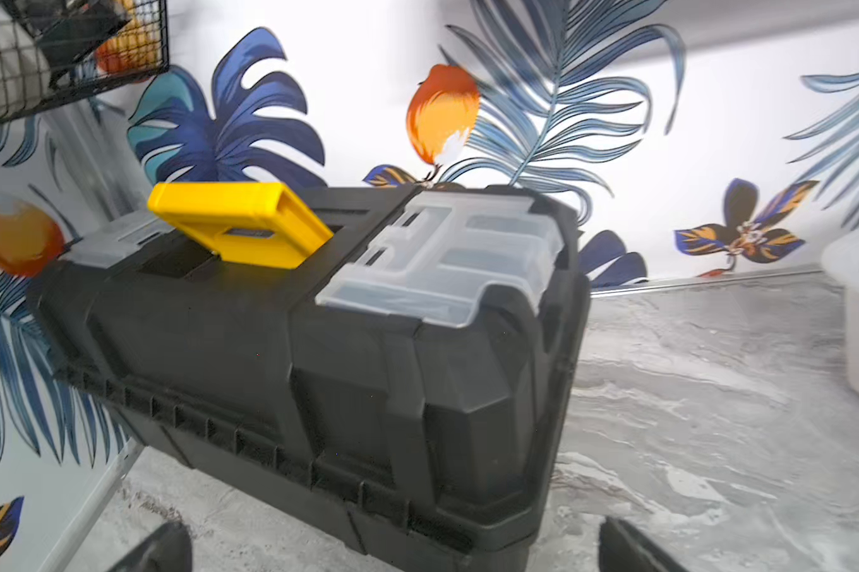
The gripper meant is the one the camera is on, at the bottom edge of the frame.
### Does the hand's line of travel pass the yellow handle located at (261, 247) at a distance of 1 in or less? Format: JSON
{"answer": false}

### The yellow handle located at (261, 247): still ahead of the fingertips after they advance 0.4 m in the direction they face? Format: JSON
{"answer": false}

